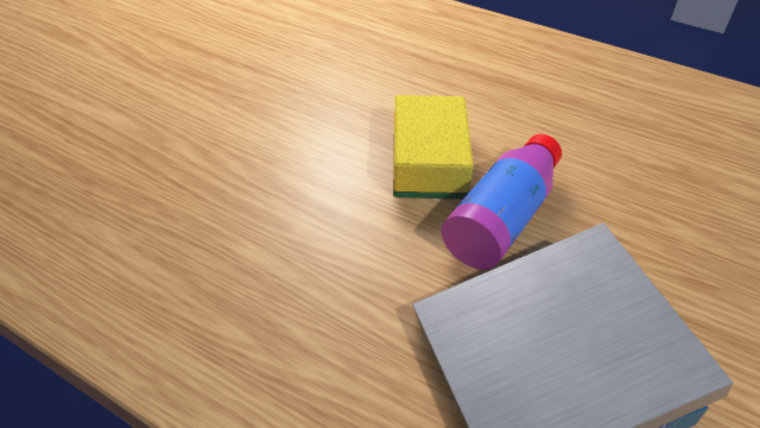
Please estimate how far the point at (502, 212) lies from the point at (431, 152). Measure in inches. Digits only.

3.4

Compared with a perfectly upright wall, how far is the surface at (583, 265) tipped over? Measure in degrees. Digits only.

76

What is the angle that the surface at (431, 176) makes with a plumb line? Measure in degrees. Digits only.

0

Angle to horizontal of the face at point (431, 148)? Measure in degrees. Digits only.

0

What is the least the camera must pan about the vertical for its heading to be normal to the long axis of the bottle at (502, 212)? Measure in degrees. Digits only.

55

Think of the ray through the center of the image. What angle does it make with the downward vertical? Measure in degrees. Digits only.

45

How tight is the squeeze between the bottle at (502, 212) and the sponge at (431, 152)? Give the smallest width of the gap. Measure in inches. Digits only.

0.4

